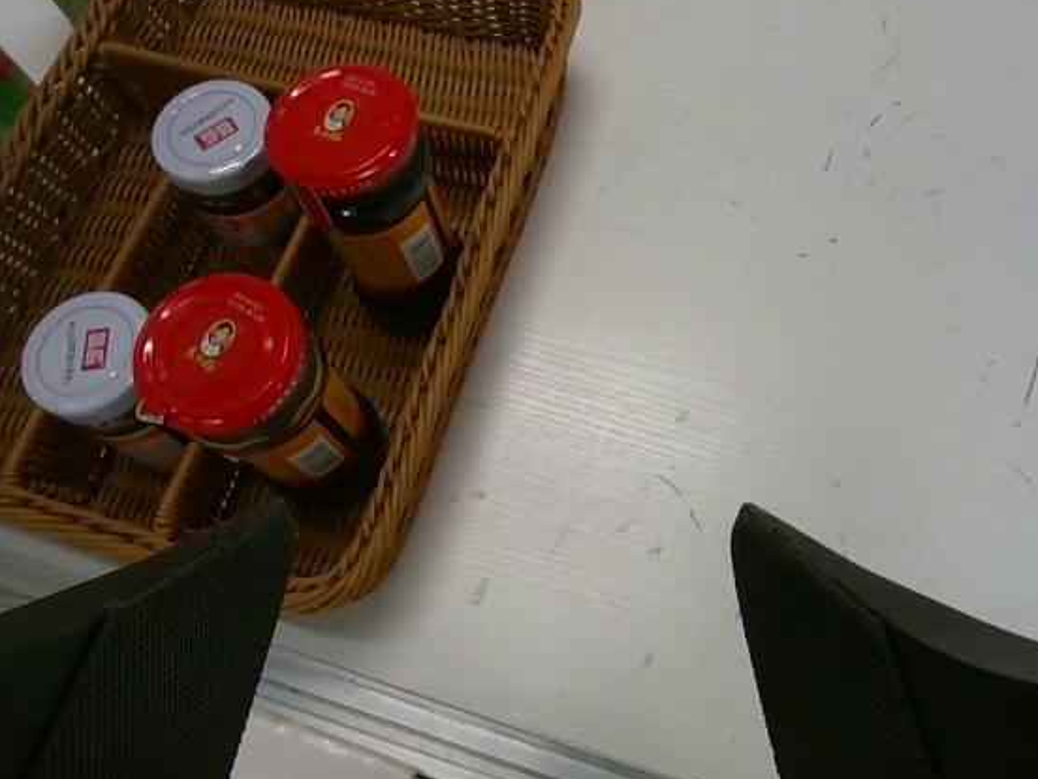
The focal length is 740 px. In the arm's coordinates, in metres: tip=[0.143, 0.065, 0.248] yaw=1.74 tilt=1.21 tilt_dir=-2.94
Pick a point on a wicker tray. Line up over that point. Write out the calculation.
Wicker tray: at (74, 211)
Going straight down, the gripper lands at: (559, 618)
Offset right in the image: about -0.303 m
Offset up in the image: about 0.244 m
Image right, in the arm's axes = (cos(yaw), sin(yaw)) = (cos(1.74), sin(1.74)) = (-0.168, 0.986)
Image up, in the arm's axes = (-sin(yaw), cos(yaw)) = (-0.986, -0.168)
Move = offset right * image right + offset up * image up = -0.303 * (-0.168, 0.986) + 0.244 * (-0.986, -0.168) = (-0.190, -0.340) m
Goal = tip + move = (0.143, 0.065) + (-0.190, -0.340) = (-0.047, -0.275) m
Distance to move = sqrt((-0.190)^2 + (-0.340)^2) = 0.389 m
Lined up to begin with (within 0.02 m)? 0.389 >= 0.02, so no
